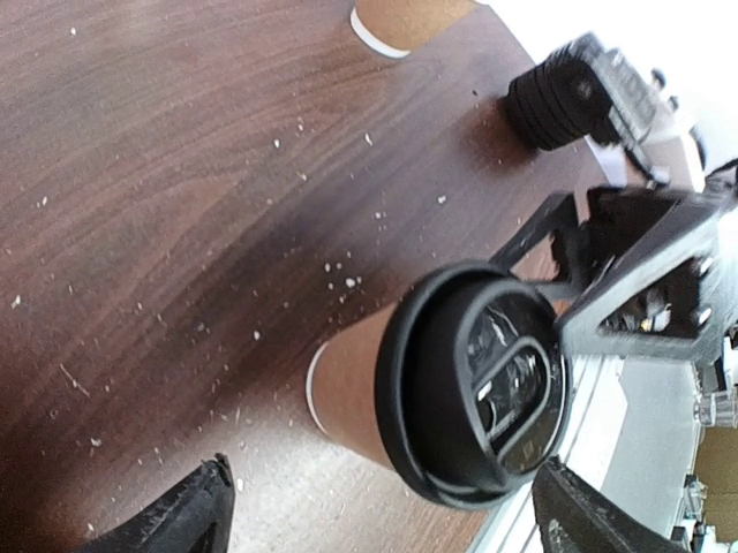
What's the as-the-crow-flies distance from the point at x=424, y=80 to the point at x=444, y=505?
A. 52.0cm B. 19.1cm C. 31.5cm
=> C
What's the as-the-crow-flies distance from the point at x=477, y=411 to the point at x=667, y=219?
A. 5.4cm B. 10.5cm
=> B
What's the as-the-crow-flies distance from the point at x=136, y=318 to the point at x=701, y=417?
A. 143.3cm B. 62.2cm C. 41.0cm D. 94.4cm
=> D
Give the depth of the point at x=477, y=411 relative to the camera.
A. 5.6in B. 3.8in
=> B
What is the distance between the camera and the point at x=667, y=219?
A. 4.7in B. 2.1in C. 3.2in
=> A
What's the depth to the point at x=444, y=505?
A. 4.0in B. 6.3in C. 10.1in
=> A
